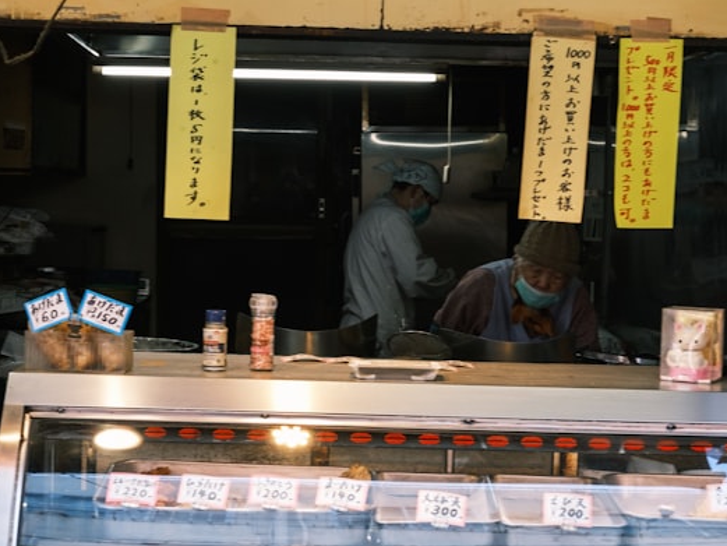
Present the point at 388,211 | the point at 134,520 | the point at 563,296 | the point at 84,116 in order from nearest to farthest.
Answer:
the point at 134,520 < the point at 563,296 < the point at 388,211 < the point at 84,116

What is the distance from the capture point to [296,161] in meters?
8.78

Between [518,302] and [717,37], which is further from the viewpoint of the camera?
[518,302]

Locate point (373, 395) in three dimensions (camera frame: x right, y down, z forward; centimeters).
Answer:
(3, 35, 313)

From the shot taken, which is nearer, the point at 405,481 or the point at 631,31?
the point at 405,481

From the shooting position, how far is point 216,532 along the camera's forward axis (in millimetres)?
3141

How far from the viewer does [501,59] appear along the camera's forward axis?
16.3ft

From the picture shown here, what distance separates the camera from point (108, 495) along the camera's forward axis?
3.12 meters

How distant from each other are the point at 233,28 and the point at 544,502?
198 cm

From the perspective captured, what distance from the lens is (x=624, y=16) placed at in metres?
4.09

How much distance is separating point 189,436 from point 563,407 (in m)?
1.06

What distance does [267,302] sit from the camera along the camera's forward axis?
3.45m

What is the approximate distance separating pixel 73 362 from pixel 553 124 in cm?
187

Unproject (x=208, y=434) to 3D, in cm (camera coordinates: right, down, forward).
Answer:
(-44, 46, 313)

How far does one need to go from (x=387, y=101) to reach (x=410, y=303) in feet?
5.61

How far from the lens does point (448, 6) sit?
4.07 m

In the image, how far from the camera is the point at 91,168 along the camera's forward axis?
9.16 meters

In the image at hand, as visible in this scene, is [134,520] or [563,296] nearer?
[134,520]

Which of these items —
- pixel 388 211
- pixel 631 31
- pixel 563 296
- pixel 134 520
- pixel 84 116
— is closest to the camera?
pixel 134 520

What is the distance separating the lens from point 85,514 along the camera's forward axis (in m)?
3.11

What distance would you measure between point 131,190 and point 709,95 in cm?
475

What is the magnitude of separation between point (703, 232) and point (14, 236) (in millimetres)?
4532

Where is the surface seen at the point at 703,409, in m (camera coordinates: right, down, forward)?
(0.97, 0.39, 3.18)
